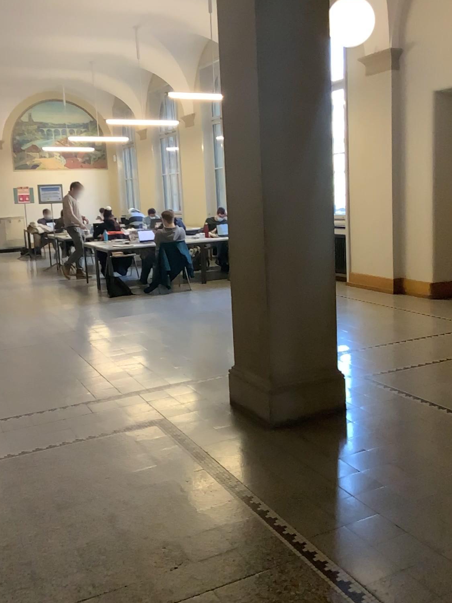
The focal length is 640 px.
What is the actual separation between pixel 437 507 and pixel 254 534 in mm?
887

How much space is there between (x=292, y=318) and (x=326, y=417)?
0.71 metres

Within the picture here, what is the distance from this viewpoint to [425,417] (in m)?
4.13

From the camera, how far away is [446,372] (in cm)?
495

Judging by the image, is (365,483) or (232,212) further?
(232,212)

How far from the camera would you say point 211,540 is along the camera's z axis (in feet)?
9.50

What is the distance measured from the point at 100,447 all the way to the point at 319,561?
1770 mm

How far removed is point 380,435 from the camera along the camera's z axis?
12.8ft

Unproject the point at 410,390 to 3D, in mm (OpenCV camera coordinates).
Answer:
(1340, 645, 4623)

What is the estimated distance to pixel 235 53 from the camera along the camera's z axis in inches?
156

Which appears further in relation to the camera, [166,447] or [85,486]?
[166,447]

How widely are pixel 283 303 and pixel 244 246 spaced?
0.45 m

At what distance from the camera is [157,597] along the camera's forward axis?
2533 mm

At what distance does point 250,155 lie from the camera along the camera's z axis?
3939 mm

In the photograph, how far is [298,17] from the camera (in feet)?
12.8

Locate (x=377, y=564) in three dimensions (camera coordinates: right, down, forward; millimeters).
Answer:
(616, 1069, 2626)

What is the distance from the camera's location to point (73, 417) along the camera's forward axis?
14.9 feet

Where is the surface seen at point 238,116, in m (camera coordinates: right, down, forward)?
(0.08, -1.15, 3.93)

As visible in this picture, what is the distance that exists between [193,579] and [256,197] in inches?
90.2

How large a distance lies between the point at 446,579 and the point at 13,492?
221cm
